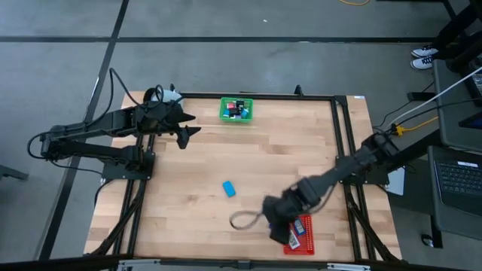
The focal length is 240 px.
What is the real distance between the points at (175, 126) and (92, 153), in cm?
30.8
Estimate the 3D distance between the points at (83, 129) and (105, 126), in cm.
6.7
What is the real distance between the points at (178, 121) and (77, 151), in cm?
33.6
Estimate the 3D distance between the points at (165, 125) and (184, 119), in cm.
10.9
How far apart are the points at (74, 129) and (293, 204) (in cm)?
65.5
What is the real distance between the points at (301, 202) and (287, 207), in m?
0.061
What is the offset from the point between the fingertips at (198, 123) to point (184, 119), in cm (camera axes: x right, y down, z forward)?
-4.8, -1.3, -0.3
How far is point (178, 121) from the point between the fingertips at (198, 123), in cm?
6.9
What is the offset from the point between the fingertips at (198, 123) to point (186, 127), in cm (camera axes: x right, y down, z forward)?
-2.5, 1.9, -7.7
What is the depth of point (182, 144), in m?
0.747
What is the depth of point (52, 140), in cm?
67.4
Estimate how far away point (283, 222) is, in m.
0.759
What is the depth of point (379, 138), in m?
0.671
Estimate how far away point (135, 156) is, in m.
0.912
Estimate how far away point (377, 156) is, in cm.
62.2
